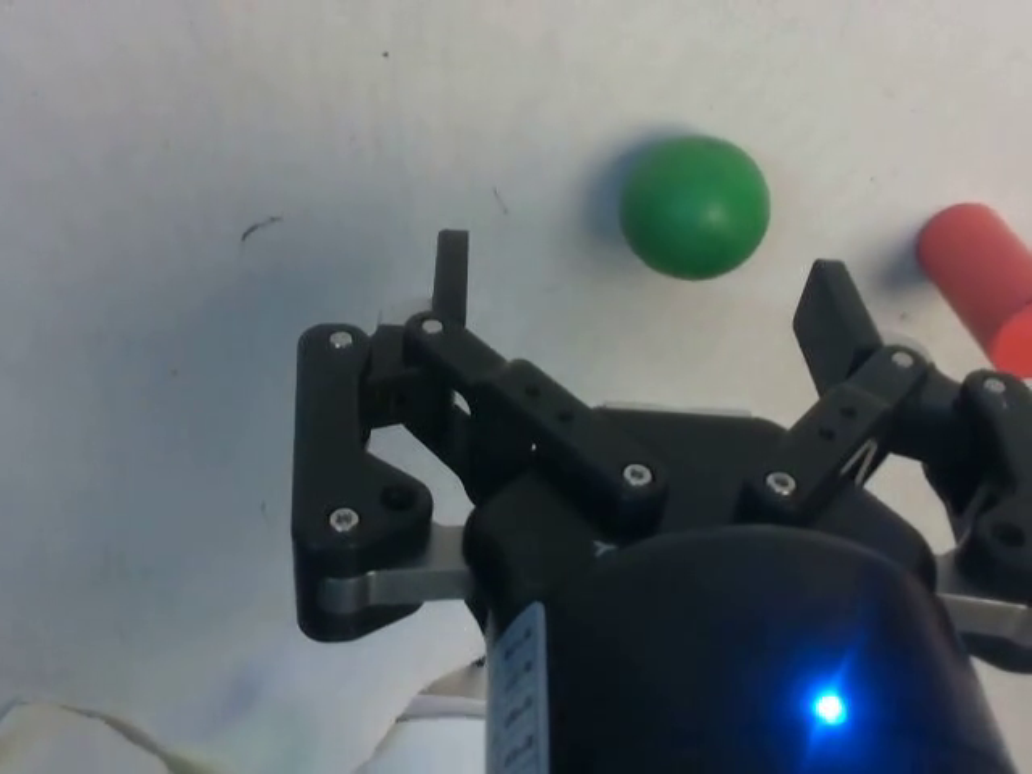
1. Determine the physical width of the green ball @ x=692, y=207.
1.7 inches
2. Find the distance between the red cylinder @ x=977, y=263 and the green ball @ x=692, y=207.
3.8 inches
